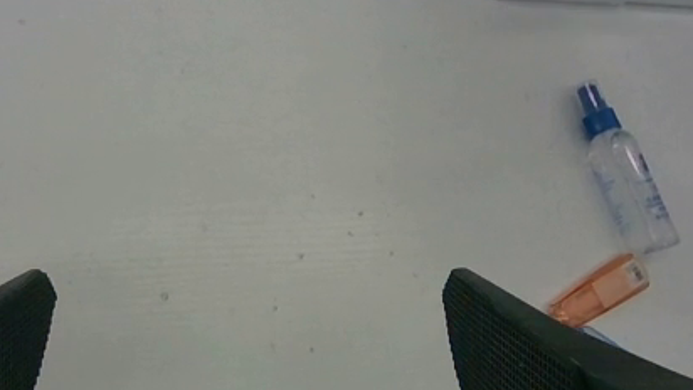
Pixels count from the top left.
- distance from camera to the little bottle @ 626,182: 18.0 inches
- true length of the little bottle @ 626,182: 5.0 inches
